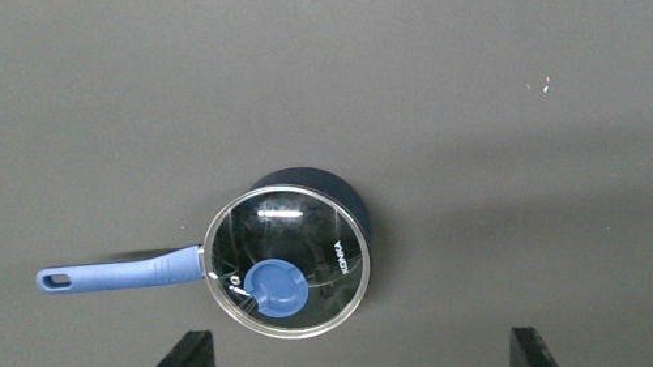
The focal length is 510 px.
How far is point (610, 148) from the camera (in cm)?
56.2
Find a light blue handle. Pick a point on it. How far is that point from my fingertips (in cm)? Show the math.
Where the fingertips would meet: at (364, 361), depth ≈ 16.4 cm
Light blue handle: at (173, 268), depth ≈ 53.6 cm
Forward = object depth - fingertip depth = 53.6 - 16.4 = 37.2 cm
Right of the fingertips ≈ -22.7 cm
Down from the fingertips ≈ 4.2 cm
Distance = √(forward² + right² + down²) = √(37.2² + (-22.7)² + 4.2²) = 43.8 cm
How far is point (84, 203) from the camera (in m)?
0.59
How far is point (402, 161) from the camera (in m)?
0.57
